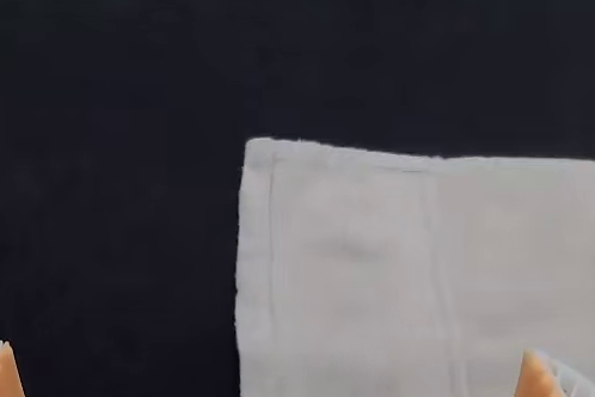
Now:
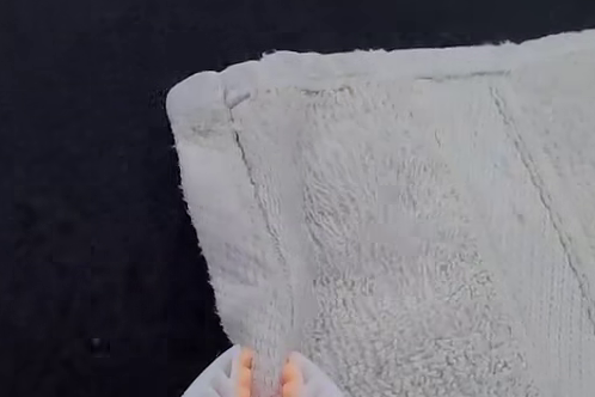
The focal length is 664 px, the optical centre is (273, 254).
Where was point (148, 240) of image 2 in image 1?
[217, 205]
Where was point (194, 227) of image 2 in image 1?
[240, 205]
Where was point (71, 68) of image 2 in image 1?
[194, 111]
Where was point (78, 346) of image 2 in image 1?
[171, 243]
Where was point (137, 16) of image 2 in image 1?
[235, 92]
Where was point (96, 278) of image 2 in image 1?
[187, 215]
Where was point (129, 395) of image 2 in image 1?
[190, 269]
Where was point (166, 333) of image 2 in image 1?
[215, 247]
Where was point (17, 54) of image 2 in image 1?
[165, 93]
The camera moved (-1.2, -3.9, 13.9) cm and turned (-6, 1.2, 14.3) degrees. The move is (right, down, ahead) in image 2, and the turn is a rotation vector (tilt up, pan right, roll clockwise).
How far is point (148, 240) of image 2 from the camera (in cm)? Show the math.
In image 1: (217, 205)
Lens distortion: small
With the camera's turn undone = (217, 205) rotated by (6, -1.2, -14.3) degrees = (183, 152)
Shift in y = 152 − 240 = -88 px
Pixels from centre = 152 − 254 = -102 px
Depth = (focal length × move down − pixels from centre × move ahead) / shift = (664 × (-3.9) − (-102) × 13.9) / (-88) = (-2589.6 − (-1417.8)) / (-88) = -1171.8 / (-88) = 13.3 cm
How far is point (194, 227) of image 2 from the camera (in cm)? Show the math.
In image 1: (240, 205)
Lens distortion: small
With the camera's turn undone = (240, 205) rotated by (6, -1.2, -14.3) degrees = (206, 147)
Shift in y = 147 − 227 = -80 px
Pixels from centre = 147 − 254 = -107 px
Depth = (focal length × move down − pixels from centre × move ahead) / shift = (664 × (-3.9) − (-107) × 13.9) / (-80) = (-2589.6 − (-1487.3)) / (-80) = -1102.3 / (-80) = 13.8 cm
